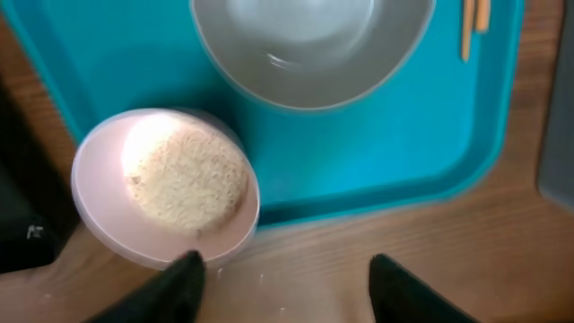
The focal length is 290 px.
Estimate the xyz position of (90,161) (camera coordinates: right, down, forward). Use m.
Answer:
(-0.127, -0.001, 0.185)

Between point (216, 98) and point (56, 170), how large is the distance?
14.6cm

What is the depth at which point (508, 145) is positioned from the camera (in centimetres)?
23.3

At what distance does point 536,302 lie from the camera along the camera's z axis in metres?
0.321

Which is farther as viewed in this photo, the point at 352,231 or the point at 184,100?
the point at 352,231

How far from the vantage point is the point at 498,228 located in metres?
0.272

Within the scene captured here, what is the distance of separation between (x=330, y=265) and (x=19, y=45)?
0.303 meters

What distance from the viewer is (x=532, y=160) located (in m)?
0.240

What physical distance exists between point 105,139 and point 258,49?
4.43 inches

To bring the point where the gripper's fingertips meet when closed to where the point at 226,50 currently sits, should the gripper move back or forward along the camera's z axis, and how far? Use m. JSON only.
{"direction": "forward", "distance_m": 0.065}

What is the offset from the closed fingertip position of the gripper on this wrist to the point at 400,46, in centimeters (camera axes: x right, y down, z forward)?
(6.3, -9.8, 6.4)

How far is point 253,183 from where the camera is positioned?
0.621 ft

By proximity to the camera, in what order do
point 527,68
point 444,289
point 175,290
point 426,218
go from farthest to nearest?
point 444,289 → point 426,218 → point 527,68 → point 175,290

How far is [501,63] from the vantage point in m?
0.191

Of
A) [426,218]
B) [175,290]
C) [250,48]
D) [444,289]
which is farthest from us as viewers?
[444,289]

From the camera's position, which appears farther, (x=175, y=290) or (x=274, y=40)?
(x=274, y=40)

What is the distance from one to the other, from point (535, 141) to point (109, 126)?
31.3cm

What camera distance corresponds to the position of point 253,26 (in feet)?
0.600

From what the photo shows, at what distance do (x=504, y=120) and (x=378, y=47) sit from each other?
0.112 meters

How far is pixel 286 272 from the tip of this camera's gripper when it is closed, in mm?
214

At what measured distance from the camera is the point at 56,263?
28.3 cm

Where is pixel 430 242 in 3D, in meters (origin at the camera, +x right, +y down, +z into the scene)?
(0.139, 0.077, 0.280)

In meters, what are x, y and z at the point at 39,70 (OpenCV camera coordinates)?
(-0.161, -0.060, 0.187)

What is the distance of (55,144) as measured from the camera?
0.730ft

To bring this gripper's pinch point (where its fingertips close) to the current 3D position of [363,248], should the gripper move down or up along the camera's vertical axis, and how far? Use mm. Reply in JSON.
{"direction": "down", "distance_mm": 50}

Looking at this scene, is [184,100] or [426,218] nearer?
[184,100]

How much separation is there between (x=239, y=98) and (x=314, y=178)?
8.9 cm
